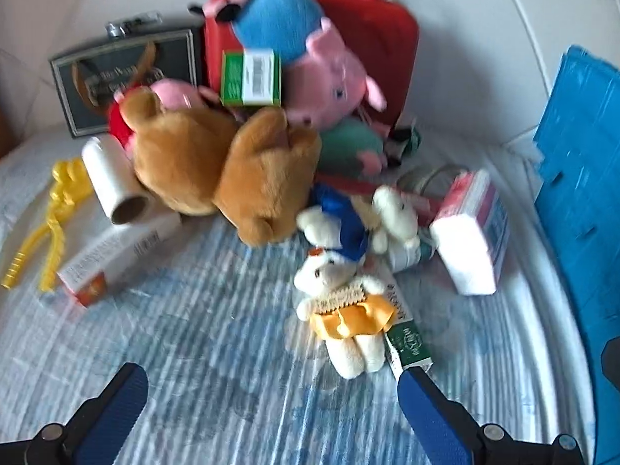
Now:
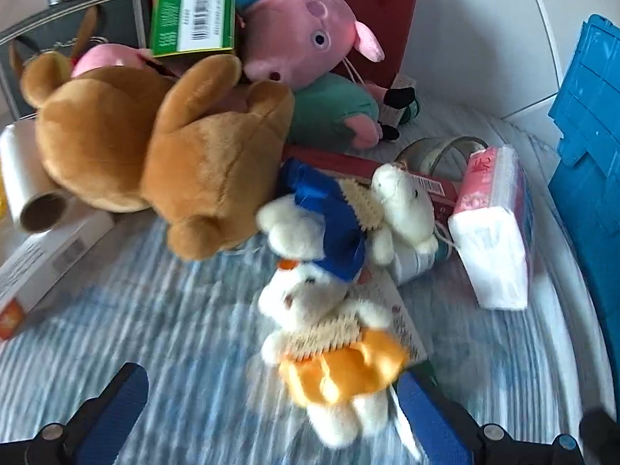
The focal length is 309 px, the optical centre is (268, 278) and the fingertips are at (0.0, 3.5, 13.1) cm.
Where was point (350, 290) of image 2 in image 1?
[357, 271]
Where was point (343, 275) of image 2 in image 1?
[353, 257]
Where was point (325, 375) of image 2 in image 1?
[341, 322]
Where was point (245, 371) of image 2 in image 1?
[284, 326]
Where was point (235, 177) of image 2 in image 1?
[284, 192]
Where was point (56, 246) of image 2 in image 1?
[136, 236]
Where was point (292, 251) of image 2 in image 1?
[320, 241]
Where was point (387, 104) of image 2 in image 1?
[392, 139]
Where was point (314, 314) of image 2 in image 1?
[333, 282]
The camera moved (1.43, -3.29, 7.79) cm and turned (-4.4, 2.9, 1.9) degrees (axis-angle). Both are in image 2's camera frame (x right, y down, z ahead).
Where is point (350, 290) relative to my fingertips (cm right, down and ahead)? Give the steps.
Match in image 1: (357, 271)
Lens distortion: small
With the camera's turn undone = (357, 271) rotated by (4.4, -2.9, -1.9) degrees = (340, 245)
Disparity in y = 245 - 290 = -45 px
Pixels from centre = 245 - 278 = -33 px
Depth = (focal length * move down - pixels from centre * move ahead) / disparity = (309 * (-3.29) - (-33) * 7.79) / (-45) = (-1016.61 - (-257.07)) / (-45) = -759.54 / (-45) = 16.9 cm
Right of the camera = (x - centre x) * depth / focal length = (350 - 268) * 16.9 / 309 = 4.5 cm
Down from the camera = (y - centre y) * depth / focal length = (290 - 278) * 16.9 / 309 = 0.7 cm
Offset = (right, down, depth) - fingertips = (4.5, 0.7, 16.9) - (0.0, 3.5, 13.1) = (4.5, -2.8, 3.8) cm
Between the fingers? no
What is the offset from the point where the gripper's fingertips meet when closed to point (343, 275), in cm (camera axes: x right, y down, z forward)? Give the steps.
Match in image 1: (353, 257)
Lens distortion: small
With the camera's turn undone = (353, 257) rotated by (4.4, -2.9, -1.9) degrees = (336, 231)
Disparity in y = 231 - 275 = -44 px
Pixels from centre = 231 - 278 = -47 px
Depth = (focal length * move down - pixels from centre * move ahead) / disparity = (309 * (-3.29) - (-47) * 7.79) / (-44) = (-1016.61 - (-366.13)) / (-44) = -650.48 / (-44) = 14.8 cm
Right of the camera = (x - centre x) * depth / focal length = (343 - 268) * 14.8 / 309 = 3.6 cm
Down from the camera = (y - centre y) * depth / focal length = (275 - 278) * 14.8 / 309 = -0.1 cm
Offset = (right, down, depth) - fingertips = (3.6, -0.1, 14.8) - (0.0, 3.5, 13.1) = (3.6, -3.6, 1.7) cm
Between the fingers? no
